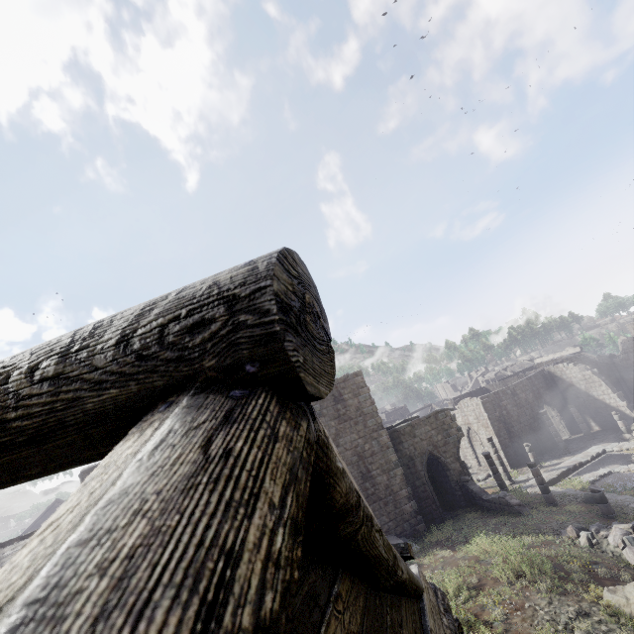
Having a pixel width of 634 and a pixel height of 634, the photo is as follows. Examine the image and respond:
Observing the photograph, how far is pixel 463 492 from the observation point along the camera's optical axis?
21.7 m

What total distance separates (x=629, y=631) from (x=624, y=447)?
911 inches

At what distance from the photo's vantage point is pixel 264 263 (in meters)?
0.80

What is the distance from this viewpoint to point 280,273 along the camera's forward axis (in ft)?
2.61

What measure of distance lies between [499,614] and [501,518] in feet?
30.6

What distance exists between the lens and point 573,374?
3266cm

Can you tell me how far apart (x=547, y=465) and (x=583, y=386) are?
989 cm

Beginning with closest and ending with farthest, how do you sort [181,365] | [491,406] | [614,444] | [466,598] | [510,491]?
[181,365] → [466,598] → [510,491] → [614,444] → [491,406]

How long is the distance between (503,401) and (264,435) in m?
38.1

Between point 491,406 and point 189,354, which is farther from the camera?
point 491,406

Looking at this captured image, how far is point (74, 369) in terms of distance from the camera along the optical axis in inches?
33.6

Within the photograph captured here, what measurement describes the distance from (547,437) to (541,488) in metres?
15.8

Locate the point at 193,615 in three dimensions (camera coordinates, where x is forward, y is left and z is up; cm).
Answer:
(34, 13, -32)

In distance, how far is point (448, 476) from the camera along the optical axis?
2323cm

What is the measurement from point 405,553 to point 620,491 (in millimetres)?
25942

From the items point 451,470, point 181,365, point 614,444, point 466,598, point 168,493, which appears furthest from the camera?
point 614,444

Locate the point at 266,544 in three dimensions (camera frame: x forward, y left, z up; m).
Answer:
(0.48, 0.08, -0.34)

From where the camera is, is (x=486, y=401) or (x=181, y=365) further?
(x=486, y=401)

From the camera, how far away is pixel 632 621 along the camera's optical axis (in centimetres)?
866

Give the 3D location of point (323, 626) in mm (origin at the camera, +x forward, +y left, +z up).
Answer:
(1050, -21, -1025)

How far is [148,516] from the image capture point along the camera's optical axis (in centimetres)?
43

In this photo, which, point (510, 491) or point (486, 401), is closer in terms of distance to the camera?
point (510, 491)

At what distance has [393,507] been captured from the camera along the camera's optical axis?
19562 millimetres
